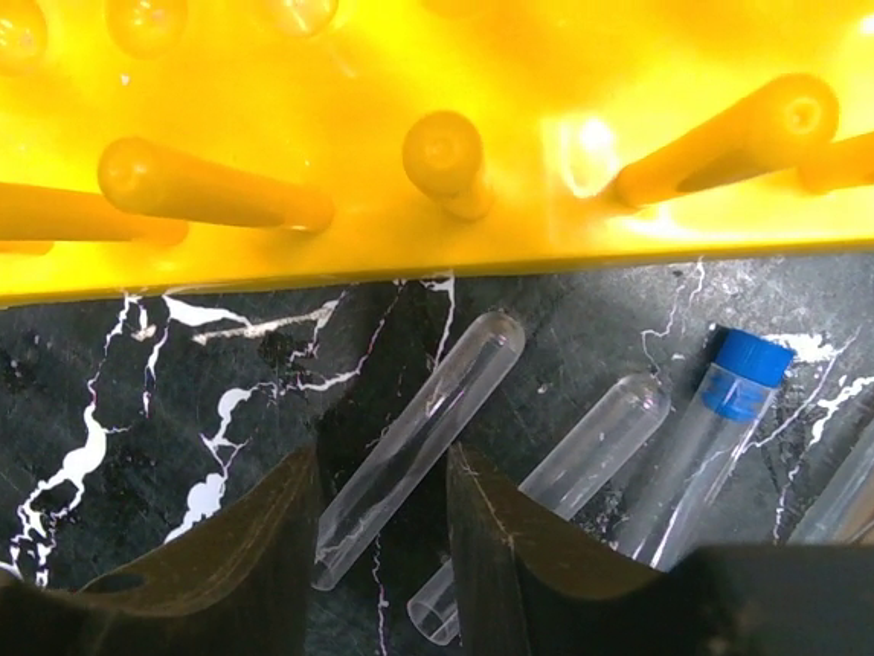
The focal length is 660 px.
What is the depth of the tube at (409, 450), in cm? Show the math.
Physical span ≈ 1.3 cm
Edge pixels: (387, 432), (430, 466)
Apparent span = √((430 - 387)² + (466 - 432)²) = 55 px
Depth = focal length × physical span / apparent span = 660 × 1.3 / 55 = 15.6 cm
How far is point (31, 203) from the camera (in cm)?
9.6
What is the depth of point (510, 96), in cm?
12.6
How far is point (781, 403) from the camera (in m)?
0.14
